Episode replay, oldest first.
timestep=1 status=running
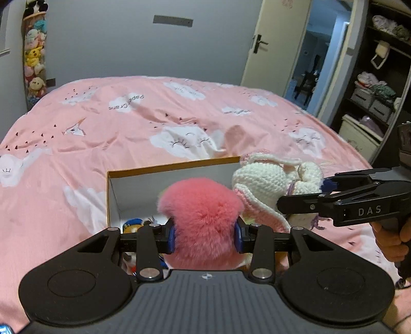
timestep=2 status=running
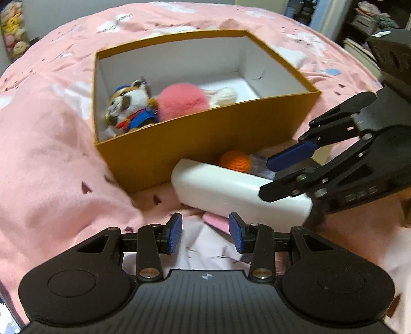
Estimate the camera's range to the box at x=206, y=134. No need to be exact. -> Close to 21 cm.
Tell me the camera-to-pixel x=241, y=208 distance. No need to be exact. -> Roughly 20 cm from the viewpoint.
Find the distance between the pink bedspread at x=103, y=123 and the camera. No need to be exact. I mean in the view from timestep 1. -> The depth is 59 cm.
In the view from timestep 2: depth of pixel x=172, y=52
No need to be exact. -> Its depth is about 30 cm.
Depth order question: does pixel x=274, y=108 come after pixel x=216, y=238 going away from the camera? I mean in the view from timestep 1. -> yes
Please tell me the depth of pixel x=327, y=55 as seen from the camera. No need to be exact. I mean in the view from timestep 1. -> Approximately 247 cm.
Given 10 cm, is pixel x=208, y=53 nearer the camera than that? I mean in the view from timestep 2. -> no
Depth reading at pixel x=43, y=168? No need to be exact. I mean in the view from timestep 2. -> That's 13 cm.
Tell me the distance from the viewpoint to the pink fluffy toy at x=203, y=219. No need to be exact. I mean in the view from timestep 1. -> Roughly 11 cm from the viewpoint.
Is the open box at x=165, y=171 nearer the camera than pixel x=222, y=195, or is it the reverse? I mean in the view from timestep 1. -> I'd say pixel x=222, y=195.
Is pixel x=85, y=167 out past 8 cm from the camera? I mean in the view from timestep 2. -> yes
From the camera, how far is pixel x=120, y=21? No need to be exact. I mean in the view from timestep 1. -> 134 cm from the camera.
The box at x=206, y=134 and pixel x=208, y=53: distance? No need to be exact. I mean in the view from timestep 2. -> roughly 23 cm
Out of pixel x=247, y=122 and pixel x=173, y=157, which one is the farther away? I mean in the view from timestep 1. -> Pixel x=247, y=122 is further away.
